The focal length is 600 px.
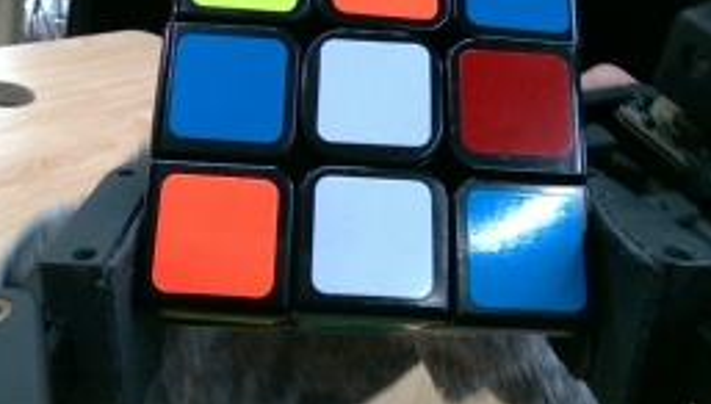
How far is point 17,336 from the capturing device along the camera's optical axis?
62 mm

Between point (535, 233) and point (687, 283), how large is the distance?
19mm

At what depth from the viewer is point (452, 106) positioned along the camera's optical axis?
3.49 inches

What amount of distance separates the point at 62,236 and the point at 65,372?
1.8 centimetres

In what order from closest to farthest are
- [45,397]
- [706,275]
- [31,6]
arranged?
[45,397], [706,275], [31,6]

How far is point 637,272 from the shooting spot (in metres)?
0.078

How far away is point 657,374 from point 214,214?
6.0cm

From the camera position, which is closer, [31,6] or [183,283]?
[183,283]

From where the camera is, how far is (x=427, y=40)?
91 millimetres

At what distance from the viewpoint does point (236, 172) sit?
0.275ft

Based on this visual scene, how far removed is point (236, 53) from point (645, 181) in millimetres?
150

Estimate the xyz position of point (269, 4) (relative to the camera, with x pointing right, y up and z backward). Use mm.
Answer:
(-13, 30, -89)

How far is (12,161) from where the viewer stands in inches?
14.07

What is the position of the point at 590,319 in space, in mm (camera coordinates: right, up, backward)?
(31, -16, -86)

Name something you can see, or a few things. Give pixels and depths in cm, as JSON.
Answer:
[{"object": "scrambled colour cube", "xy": [372, 120], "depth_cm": 8.7}]

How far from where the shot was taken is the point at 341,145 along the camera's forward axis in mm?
86

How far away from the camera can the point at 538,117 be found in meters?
0.090

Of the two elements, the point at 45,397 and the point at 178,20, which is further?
the point at 178,20
